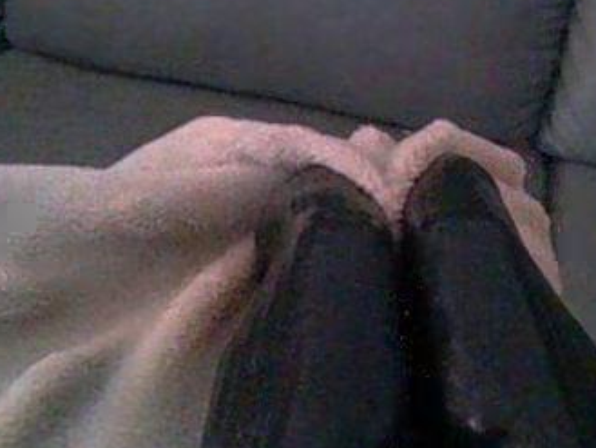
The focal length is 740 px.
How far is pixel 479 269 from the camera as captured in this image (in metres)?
0.069

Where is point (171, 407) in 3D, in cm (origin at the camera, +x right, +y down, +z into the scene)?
(-1.5, 2.1, 9.1)

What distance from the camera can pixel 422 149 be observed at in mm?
98

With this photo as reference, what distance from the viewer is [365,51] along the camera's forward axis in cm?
63.9

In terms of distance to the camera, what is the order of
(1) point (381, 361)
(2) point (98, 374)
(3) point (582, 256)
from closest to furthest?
(1) point (381, 361), (2) point (98, 374), (3) point (582, 256)

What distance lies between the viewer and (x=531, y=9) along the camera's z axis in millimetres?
613

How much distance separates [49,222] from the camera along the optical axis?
0.102 metres

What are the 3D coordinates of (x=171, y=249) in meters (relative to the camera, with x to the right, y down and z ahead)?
(-0.017, 0.003, 0.100)

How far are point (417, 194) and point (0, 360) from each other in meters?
0.058

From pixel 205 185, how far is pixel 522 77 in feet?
1.920

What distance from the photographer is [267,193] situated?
0.099 metres

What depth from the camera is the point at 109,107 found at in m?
0.664

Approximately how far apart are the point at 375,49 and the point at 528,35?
0.132 m

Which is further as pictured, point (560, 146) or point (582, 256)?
point (560, 146)

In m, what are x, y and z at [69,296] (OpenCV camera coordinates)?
(-0.030, 0.009, 0.101)

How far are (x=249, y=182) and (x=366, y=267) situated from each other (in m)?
0.034

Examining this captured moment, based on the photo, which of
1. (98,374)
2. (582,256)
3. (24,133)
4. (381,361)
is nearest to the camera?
(381,361)

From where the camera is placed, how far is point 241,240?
10.0 cm

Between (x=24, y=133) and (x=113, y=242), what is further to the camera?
(x=24, y=133)

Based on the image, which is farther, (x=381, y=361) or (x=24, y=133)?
(x=24, y=133)

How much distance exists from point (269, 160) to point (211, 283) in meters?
0.018

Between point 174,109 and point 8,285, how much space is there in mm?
577

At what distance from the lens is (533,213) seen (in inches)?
4.55
